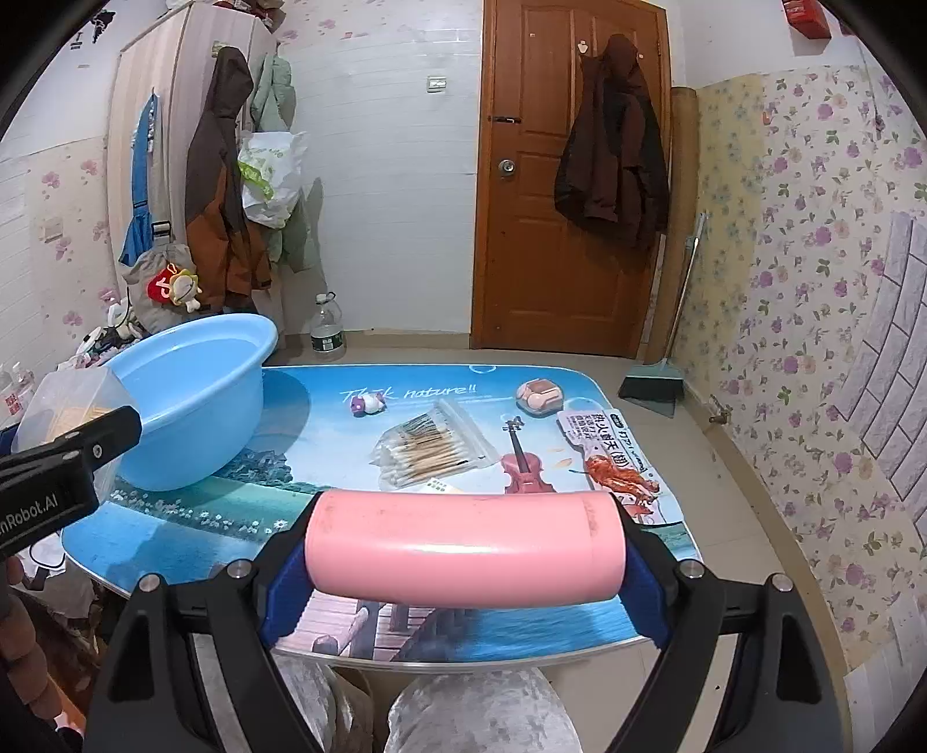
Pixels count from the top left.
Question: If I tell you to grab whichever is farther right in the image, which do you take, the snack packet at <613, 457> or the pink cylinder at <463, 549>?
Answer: the snack packet

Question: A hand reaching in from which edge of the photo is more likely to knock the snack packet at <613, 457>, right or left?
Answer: right

